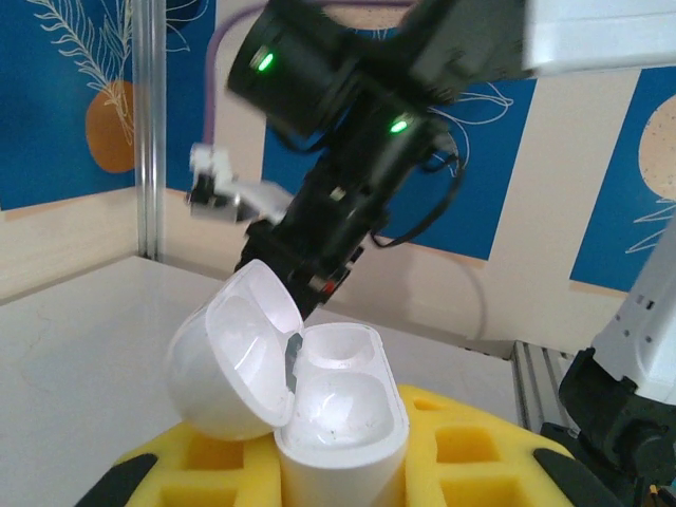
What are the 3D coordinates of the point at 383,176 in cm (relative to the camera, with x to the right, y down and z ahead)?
(2.8, -4.6, 25.3)

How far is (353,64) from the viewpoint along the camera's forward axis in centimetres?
23.5

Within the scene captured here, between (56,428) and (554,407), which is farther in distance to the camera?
(554,407)

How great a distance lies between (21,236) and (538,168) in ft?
2.55

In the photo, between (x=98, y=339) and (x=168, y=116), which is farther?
(x=168, y=116)

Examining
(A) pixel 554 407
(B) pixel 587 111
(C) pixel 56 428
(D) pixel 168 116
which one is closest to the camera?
(C) pixel 56 428

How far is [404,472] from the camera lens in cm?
6.2

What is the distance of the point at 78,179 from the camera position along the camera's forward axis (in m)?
0.69

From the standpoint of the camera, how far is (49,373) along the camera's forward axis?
1.538ft

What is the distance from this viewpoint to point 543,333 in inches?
26.88

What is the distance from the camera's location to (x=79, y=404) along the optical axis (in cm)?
43.1

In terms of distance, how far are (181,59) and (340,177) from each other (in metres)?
0.64

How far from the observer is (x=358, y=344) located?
0.282ft

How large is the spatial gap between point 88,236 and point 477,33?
2.409ft

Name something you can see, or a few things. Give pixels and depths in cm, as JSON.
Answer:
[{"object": "white charging case", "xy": [340, 417], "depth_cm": 6.7}]

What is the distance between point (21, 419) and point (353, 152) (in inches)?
16.43

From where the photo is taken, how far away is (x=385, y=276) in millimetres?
739

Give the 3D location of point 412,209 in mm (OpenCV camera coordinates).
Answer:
(123, -72, 691)
